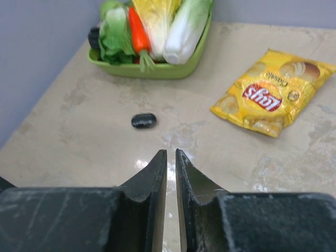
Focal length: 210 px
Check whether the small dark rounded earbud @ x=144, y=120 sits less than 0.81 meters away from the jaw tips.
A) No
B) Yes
B
